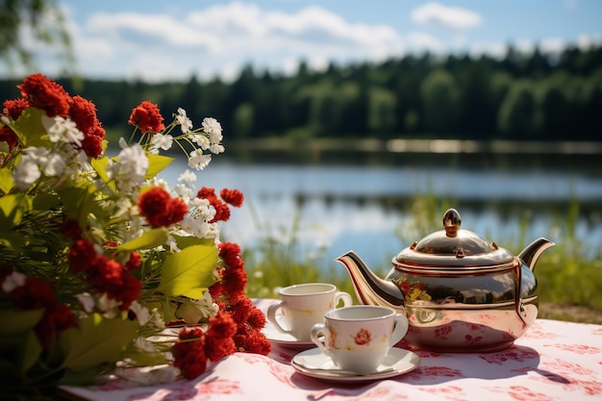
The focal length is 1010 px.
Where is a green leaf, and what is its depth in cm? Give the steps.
Position in the image: (96, 341)
Opposite edges: (62, 353), (137, 327)
Apparent size = √((137 − 62)² + (353 − 327)²) = 79 px
Real size ≈ 7.8 cm
Distance from the camera = focal length × real size / apparent size = 1010 × 7.8 / 79 = 99.7 cm
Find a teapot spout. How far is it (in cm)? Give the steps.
Position in the image: (371, 284)
Opposite edges: (339, 256), (404, 312)
Apparent size = √((404 − 339)² + (312 − 256)²) = 86 px
Real size ≈ 10.2 cm
Distance from the camera = focal length × real size / apparent size = 1010 × 10.2 / 86 = 119.8 cm
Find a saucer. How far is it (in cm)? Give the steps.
Position in the image: (332, 373)
Opposite edges: (292, 366), (419, 363)
Apparent size = √((419 − 292)² + (366 − 363)²) = 127 px
Real size ≈ 13.9 cm
Distance from the camera = focal length × real size / apparent size = 1010 × 13.9 / 127 = 110.5 cm
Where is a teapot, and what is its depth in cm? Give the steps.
Position in the image: (455, 289)
Opposite edges: (351, 278), (538, 297)
Apparent size = √((538 − 351)² + (297 − 278)²) = 188 px
Real size ≈ 21.9 cm
Distance from the camera = focal length × real size / apparent size = 1010 × 21.9 / 188 = 117.7 cm
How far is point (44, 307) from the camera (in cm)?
99.1
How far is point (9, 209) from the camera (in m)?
1.030
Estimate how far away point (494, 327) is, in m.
1.170
